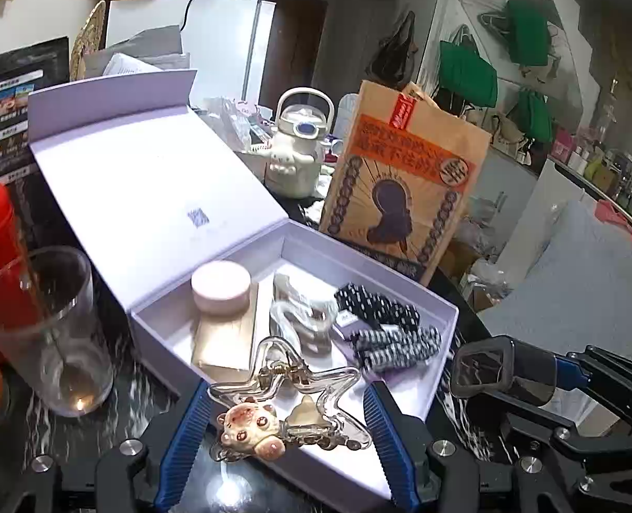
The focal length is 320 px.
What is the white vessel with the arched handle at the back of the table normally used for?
It appears to be a kettle, which is normally used for heating and pouring water.

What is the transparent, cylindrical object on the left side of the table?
It is a clear drinking glass or cup.

depth of the point seen at 247,429
Give it in cm. Just the number.
8.3

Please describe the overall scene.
A gripper with blue ridged pads holds a clear, bear-decorated item above an open box containing small accessories on a dark, glossy, marbled table. A printed paper bag, a white kettle-like vessel and a clear drinking vessel stand around the box. Green bags hang in the cluttered background on the right.

